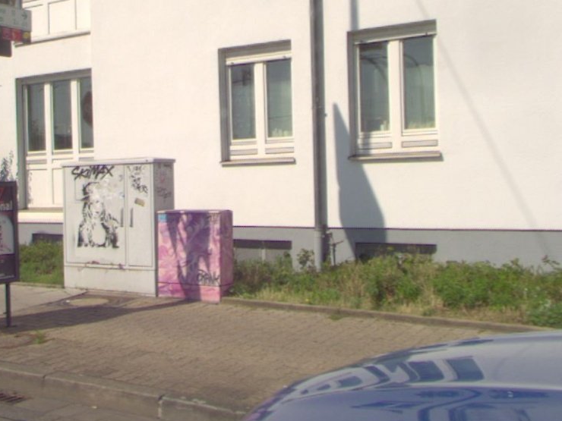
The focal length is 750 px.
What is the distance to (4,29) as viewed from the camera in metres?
6.63

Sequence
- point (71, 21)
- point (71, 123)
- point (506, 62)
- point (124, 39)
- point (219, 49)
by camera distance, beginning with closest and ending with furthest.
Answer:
point (506, 62)
point (219, 49)
point (124, 39)
point (71, 21)
point (71, 123)

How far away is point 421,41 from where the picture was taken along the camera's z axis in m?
9.77

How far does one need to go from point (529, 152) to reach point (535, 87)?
695 millimetres

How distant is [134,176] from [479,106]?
4.07 metres

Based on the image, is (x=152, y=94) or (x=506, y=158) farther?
(x=152, y=94)

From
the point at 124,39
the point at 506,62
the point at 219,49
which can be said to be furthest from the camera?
the point at 124,39

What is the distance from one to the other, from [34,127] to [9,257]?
6.66 metres

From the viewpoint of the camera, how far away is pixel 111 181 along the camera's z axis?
8.53 m

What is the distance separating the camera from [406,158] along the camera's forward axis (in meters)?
9.45

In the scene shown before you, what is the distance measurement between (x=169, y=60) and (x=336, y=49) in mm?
2597

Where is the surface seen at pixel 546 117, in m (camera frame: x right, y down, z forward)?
(2.88, -1.01, 8.80)

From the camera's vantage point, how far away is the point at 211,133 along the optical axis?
34.8ft

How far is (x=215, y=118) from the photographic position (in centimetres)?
1060

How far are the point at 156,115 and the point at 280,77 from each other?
1926mm

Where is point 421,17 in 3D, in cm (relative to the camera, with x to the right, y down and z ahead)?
(165, -225, 927)

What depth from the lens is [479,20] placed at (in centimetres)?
901

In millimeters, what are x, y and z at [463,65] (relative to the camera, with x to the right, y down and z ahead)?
(2086, -1640, 9112)

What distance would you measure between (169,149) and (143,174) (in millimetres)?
2678

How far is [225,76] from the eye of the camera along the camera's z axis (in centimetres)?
1061

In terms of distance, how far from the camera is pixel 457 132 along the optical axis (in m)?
9.18

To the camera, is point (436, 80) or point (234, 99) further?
point (234, 99)
